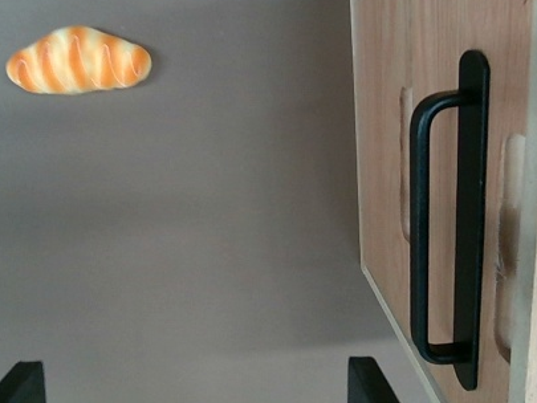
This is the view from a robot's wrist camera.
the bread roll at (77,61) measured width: 6.1 centimetres
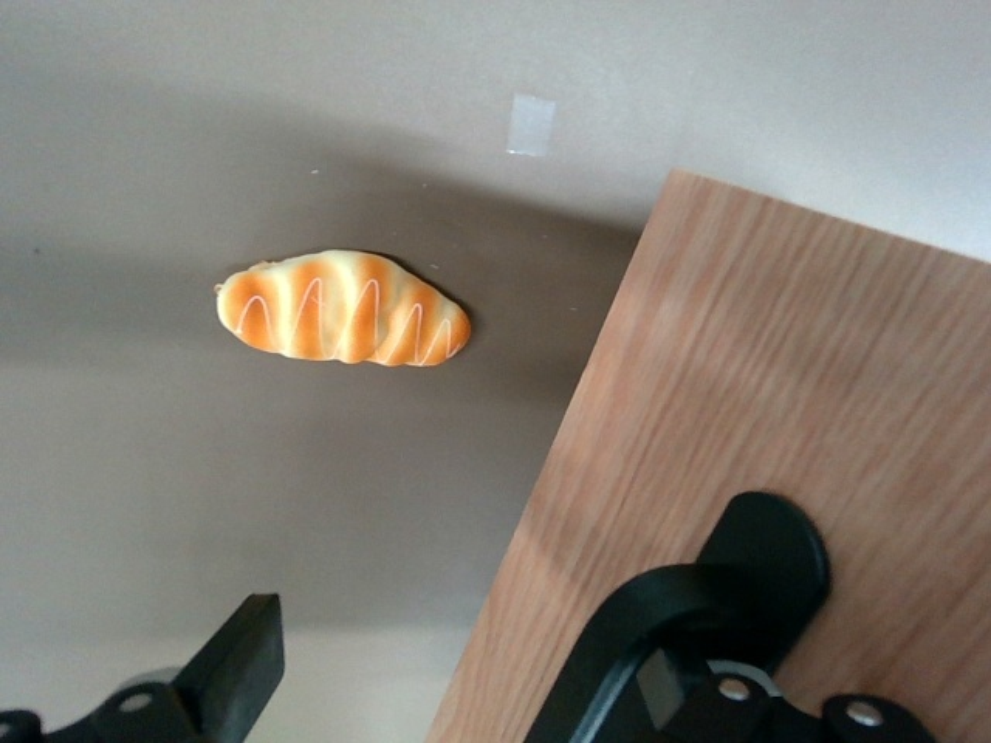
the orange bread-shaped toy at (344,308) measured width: 5.8 centimetres
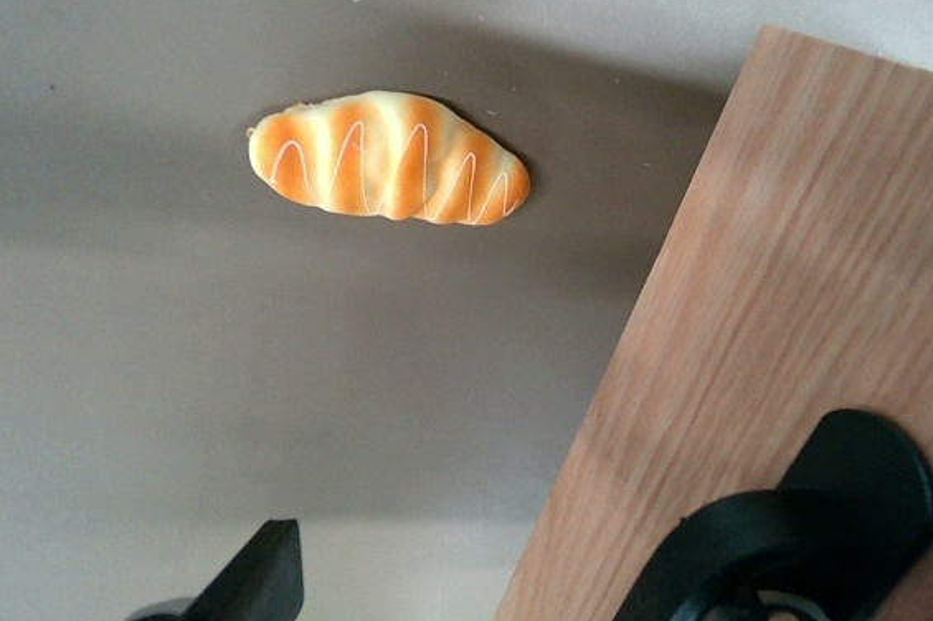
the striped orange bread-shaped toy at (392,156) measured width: 5.9 centimetres
